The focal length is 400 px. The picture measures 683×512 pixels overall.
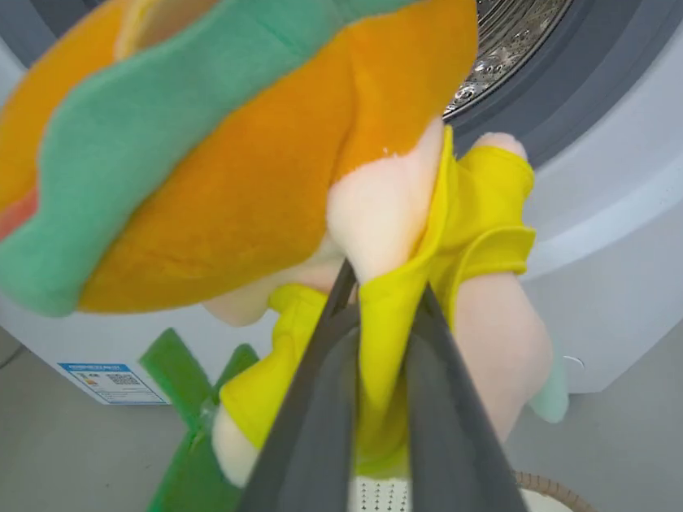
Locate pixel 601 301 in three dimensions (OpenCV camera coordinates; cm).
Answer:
(21.5, 3.9, 30.8)

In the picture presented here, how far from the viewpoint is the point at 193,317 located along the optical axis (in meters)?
0.352

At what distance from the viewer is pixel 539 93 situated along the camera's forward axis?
0.224m

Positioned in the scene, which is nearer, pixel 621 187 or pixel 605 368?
pixel 621 187

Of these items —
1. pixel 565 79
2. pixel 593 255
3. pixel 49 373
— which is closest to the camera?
pixel 565 79

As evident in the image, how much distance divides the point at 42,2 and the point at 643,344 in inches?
20.51

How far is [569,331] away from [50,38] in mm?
418

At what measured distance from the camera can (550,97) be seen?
21.5 cm

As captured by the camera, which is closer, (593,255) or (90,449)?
(593,255)

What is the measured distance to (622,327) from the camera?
1.114 ft

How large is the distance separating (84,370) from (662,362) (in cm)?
71.5

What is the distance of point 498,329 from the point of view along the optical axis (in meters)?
0.103

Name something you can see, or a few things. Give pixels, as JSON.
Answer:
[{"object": "plush toy", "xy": [231, 152]}, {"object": "steel drum", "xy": [524, 14]}]

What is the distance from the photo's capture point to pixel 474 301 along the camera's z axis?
102 millimetres

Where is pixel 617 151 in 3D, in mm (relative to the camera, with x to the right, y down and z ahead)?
(170, -64, 222)

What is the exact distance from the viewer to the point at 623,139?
21.6 centimetres

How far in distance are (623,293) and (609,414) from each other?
0.885 feet

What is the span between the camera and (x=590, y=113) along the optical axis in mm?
203
